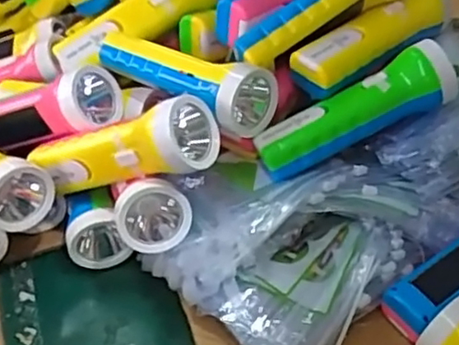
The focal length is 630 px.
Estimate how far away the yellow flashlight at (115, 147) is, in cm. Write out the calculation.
Edge pixels: (52, 179), (216, 124)
Physical span ~ 13.3 cm
Span in pixels = sqrt((216 - 52)**2 + (179 - 124)**2) = 173 px
Depth = focal length * physical span / span in pixels = 630 * 13.3 / 173 = 48.4 cm
